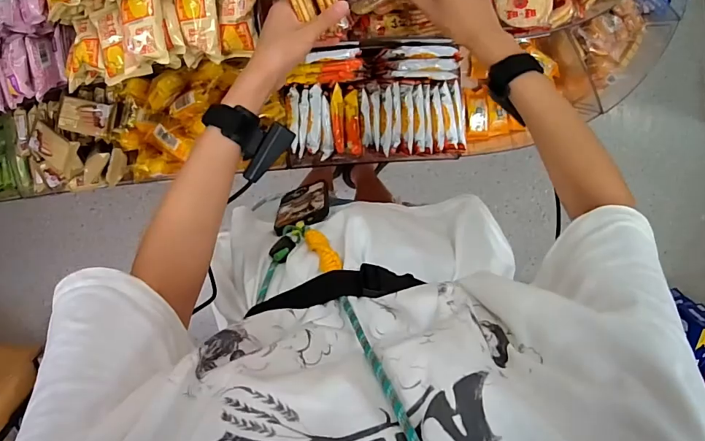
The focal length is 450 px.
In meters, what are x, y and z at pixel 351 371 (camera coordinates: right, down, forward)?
(0.000, 0.104, 0.298)

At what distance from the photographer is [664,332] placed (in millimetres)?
235

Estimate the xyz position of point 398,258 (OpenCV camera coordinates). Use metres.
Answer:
(0.049, 0.040, 0.473)

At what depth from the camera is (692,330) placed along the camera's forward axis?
1.451 metres

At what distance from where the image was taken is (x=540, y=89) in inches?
16.83

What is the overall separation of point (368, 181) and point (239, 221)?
781 mm

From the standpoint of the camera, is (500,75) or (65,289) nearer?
(65,289)

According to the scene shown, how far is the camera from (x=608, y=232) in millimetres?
340

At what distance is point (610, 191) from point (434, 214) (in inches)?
10.49

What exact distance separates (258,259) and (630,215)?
40.3 centimetres

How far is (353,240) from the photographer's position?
0.474 meters

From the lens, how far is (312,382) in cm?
27.1

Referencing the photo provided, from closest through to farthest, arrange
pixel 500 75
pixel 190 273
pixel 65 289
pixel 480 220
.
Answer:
pixel 65 289 → pixel 190 273 → pixel 500 75 → pixel 480 220

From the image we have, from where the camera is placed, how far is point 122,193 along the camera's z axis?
1626 mm

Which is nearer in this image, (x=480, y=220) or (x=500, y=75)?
(x=500, y=75)

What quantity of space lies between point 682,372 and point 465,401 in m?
0.142

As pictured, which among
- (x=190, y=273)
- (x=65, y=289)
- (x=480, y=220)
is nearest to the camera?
(x=65, y=289)

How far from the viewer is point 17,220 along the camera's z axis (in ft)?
5.136

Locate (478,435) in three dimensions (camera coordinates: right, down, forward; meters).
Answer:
(0.074, 0.124, 0.233)

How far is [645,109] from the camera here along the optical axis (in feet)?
4.974

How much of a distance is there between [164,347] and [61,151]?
0.585m

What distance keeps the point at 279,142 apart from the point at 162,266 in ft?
0.594
